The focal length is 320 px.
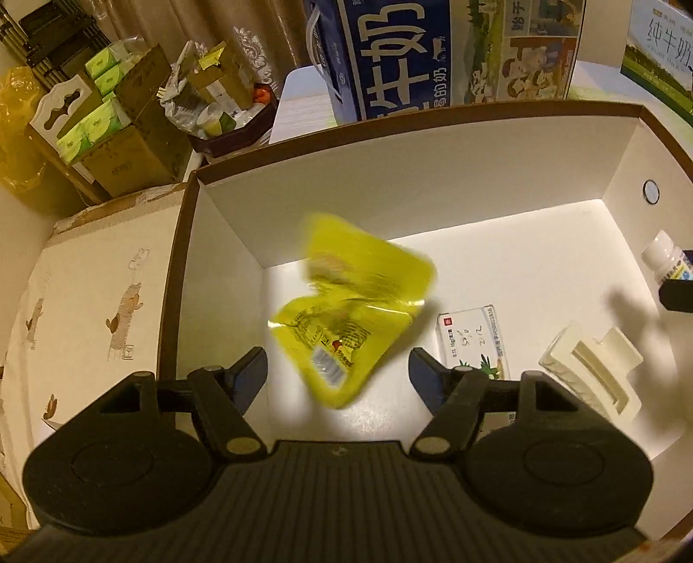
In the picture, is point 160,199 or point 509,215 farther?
point 160,199

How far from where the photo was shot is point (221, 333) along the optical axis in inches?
6.97

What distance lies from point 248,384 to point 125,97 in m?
0.928

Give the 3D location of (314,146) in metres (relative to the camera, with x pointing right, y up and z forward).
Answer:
(-0.014, 0.074, 0.174)

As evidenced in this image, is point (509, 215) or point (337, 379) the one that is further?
point (509, 215)

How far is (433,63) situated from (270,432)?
0.316m

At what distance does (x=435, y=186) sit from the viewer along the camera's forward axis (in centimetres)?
21.2

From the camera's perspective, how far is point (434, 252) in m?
0.250

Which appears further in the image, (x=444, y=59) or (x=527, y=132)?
(x=444, y=59)

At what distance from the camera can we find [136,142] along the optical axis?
0.737m

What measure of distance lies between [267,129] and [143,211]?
0.449 meters

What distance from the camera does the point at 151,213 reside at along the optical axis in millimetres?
815

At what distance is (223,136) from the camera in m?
0.836

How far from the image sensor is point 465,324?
19.1 centimetres

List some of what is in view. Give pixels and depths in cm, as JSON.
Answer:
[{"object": "cream hair clip", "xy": [594, 373], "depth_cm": 15.8}, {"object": "small medicine carton", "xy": [472, 342], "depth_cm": 18.5}, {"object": "yellow snack packet", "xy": [351, 312], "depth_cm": 21.9}, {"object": "white-lined cardboard box", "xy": [390, 195], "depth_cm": 21.6}]

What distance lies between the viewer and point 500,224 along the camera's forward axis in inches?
9.80

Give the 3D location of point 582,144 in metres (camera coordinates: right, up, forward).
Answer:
(0.185, 0.099, 0.178)

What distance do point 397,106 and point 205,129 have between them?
76.4 centimetres
